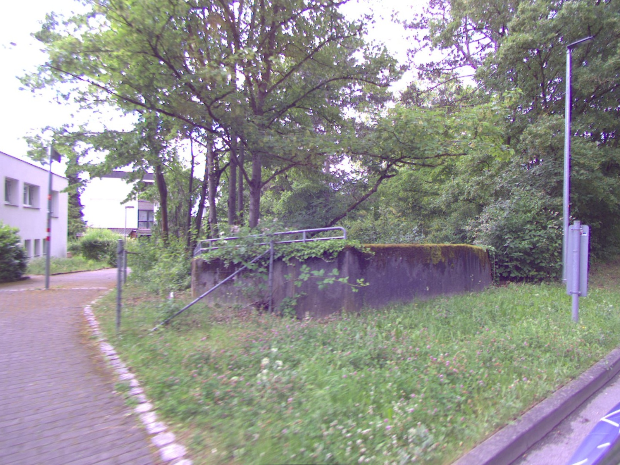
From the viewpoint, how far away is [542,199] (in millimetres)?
10347

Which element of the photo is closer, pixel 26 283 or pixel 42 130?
pixel 26 283

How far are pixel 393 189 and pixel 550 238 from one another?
10.8 m

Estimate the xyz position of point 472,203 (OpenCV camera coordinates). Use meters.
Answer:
(7.63, -1.31, 18.14)

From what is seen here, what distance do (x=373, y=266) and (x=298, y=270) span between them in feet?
4.01

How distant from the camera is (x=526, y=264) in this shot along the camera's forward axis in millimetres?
10271

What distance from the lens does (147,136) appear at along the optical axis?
12.5 m

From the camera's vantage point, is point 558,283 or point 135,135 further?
point 135,135

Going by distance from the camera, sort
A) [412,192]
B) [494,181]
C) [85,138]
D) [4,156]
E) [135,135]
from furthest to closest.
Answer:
[412,192]
[4,156]
[494,181]
[85,138]
[135,135]

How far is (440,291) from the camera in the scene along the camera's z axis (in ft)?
24.3

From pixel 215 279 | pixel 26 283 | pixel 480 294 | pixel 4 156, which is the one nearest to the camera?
pixel 215 279

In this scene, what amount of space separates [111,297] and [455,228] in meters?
13.6

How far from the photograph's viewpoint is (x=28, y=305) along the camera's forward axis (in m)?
6.33

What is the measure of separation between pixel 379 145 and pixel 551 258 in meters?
5.82

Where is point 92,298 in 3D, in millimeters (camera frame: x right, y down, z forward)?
(-3713, 1082, 6509)

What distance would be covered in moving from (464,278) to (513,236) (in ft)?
11.4

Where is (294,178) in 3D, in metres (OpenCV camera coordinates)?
(-0.88, -3.01, 22.19)

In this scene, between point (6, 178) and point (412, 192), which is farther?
point (412, 192)

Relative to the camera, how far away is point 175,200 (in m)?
19.1

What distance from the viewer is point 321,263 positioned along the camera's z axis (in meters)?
6.06

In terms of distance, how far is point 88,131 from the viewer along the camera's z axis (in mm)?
12170

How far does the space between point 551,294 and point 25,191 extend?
21492mm

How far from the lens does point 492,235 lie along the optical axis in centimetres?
1092
